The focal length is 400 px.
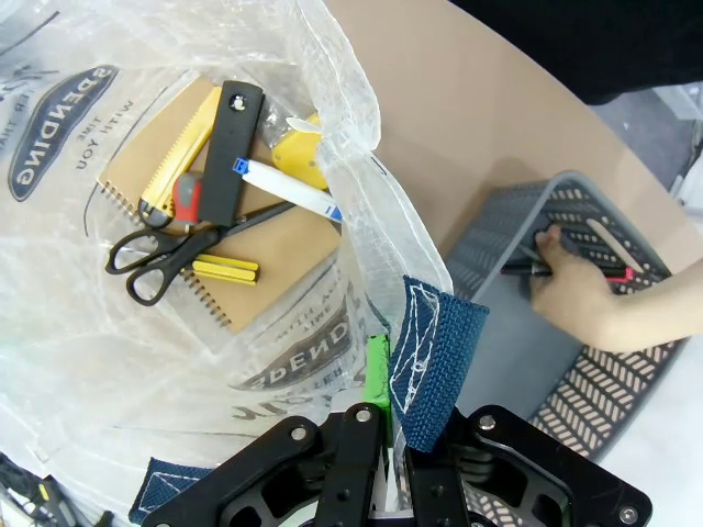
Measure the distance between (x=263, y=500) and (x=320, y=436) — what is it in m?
0.023

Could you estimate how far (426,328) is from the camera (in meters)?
0.103

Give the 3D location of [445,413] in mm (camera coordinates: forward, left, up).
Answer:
(93, -25, -34)

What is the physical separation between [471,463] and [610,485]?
38mm

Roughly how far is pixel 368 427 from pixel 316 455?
1.5cm

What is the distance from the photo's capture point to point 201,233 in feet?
0.817

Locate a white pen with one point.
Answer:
(285, 187)

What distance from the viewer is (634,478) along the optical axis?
1.267 feet

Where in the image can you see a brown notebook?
(276, 264)

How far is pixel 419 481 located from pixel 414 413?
1.9 cm

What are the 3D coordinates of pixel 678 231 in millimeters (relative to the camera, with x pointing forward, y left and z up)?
(311, -345, 45)

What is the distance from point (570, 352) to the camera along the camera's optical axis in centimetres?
32.9

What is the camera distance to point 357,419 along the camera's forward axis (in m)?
0.102

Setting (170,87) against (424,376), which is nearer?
(424,376)

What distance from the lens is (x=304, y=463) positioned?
92 millimetres

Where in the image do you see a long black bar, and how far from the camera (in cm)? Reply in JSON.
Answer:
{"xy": [232, 148], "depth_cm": 23.2}

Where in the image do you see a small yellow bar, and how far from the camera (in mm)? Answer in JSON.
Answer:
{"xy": [225, 268], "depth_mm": 266}

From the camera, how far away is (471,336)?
0.319 ft

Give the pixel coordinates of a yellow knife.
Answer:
[181,155]

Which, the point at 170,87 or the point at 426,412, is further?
the point at 170,87

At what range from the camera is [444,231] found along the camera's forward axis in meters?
0.310

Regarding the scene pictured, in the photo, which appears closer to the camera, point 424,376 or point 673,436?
point 424,376
